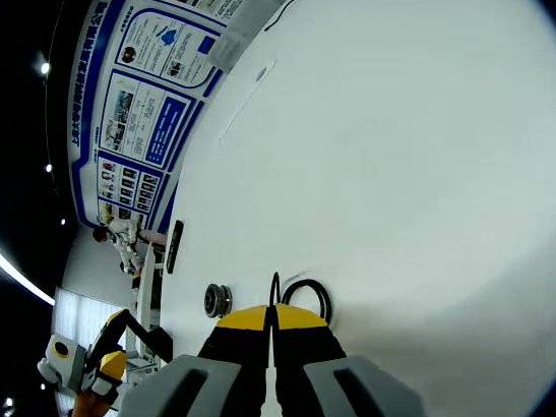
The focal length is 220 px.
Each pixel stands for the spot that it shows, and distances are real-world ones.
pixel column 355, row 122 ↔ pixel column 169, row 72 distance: 2.28 metres
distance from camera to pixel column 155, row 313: 2.28 metres
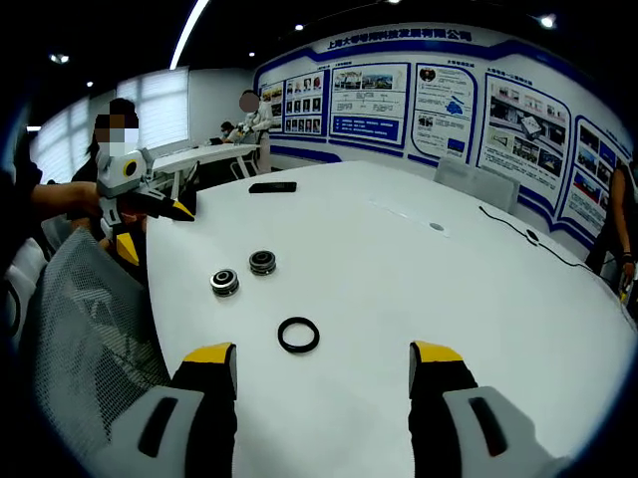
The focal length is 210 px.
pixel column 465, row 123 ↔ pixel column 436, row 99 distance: 0.39 metres
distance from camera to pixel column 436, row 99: 1.51 metres
